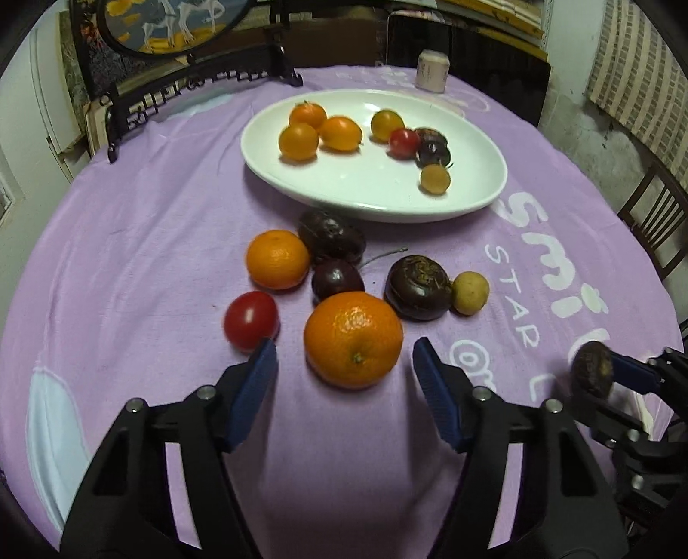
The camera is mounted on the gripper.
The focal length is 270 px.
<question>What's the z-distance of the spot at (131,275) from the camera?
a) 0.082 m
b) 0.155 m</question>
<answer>b) 0.155 m</answer>
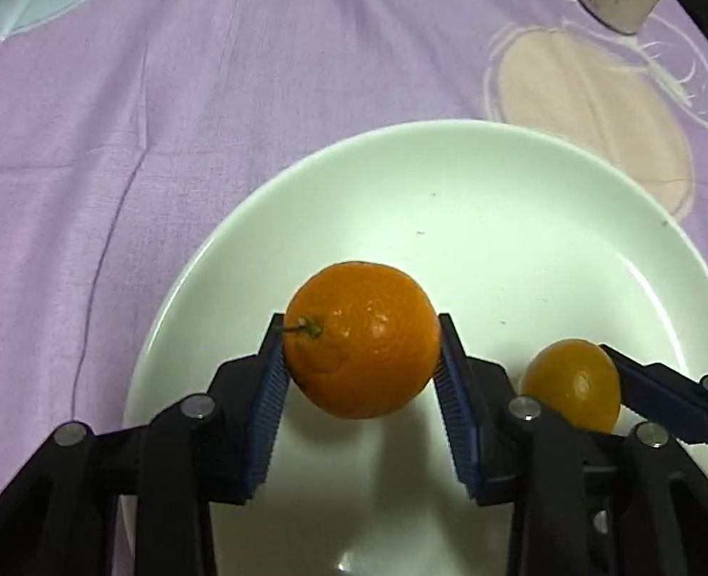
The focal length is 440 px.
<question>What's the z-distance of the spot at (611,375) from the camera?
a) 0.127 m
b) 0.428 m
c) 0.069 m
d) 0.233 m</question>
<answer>a) 0.127 m</answer>
